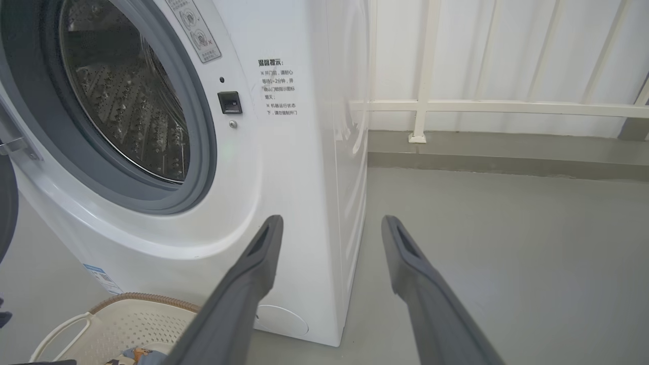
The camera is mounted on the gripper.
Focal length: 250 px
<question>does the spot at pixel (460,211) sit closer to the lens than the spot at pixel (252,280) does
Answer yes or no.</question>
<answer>no</answer>
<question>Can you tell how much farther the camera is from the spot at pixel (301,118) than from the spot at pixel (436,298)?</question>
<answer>The difference in camera distance, the spot at pixel (301,118) minus the spot at pixel (436,298), is 15cm.</answer>
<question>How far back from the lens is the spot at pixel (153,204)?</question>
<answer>Looking through the camera, the spot at pixel (153,204) is about 37cm away.</answer>
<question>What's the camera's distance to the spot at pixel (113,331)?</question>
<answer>From the lens, the spot at pixel (113,331) is about 44cm away.</answer>
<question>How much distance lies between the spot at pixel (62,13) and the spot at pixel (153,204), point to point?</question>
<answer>From the spot at pixel (62,13) to the spot at pixel (153,204) it is 28cm.</answer>
